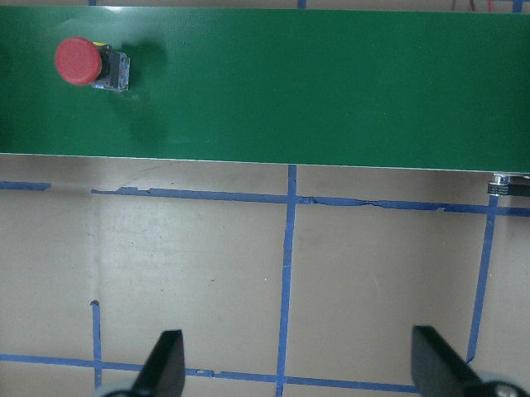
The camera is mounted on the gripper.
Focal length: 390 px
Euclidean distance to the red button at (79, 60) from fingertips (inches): 11.8
